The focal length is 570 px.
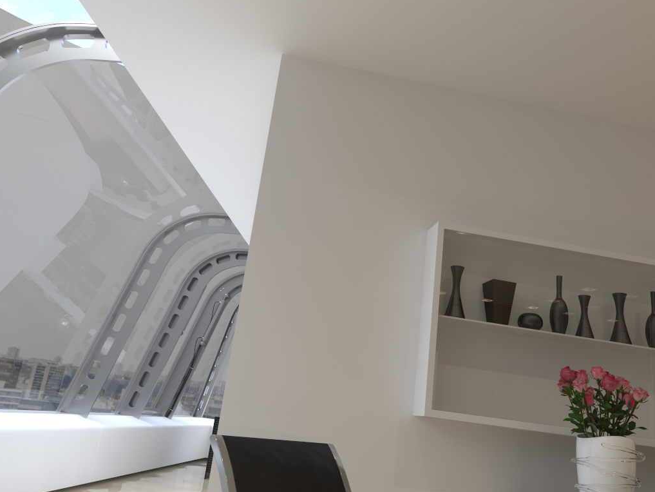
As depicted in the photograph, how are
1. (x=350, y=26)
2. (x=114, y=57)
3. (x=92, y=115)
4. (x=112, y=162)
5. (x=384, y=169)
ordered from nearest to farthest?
(x=350, y=26), (x=384, y=169), (x=114, y=57), (x=92, y=115), (x=112, y=162)

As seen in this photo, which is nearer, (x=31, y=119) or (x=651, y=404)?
(x=651, y=404)

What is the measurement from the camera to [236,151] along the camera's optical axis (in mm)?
4379

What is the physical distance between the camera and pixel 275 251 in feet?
9.21

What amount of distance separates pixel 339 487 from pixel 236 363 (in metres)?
0.75

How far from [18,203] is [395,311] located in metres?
3.43

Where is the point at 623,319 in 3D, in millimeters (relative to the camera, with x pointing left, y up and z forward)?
(-1458, -362, 2818)

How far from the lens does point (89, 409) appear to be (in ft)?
21.1

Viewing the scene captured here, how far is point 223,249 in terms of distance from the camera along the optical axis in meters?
8.38

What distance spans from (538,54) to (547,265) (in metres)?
1.05

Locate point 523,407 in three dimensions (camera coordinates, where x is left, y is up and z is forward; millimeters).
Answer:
(-901, -739, 2622)

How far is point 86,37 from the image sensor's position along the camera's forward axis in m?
3.75

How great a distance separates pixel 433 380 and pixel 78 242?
13.9ft

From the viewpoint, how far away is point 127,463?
7.16m

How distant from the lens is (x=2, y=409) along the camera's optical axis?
544 cm

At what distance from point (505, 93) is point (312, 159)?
1.17 meters

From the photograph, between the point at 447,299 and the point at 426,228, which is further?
the point at 426,228

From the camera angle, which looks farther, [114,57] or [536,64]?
[114,57]

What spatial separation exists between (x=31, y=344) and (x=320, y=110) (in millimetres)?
4079

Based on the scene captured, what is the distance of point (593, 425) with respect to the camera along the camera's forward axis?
90.2 inches

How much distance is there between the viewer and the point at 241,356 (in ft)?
8.69

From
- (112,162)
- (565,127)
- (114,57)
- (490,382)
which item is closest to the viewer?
(490,382)

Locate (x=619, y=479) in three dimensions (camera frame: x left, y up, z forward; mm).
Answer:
(-1117, -892, 2187)
